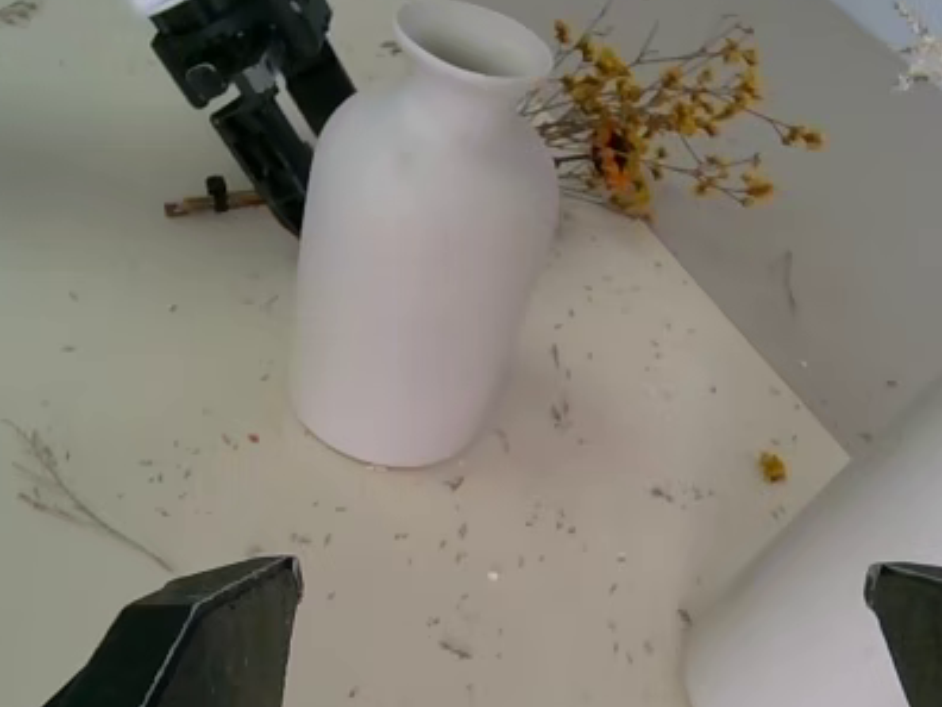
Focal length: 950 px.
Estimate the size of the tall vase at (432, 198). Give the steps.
Real size ≈ 14.6 cm
Endpoints: (385, 462), (468, 6)
Size in pixels = √((468 − 385)² + (462 − 6)²) = 463 px
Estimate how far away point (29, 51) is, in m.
0.445
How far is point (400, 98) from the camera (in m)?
0.254
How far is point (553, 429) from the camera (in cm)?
37.4
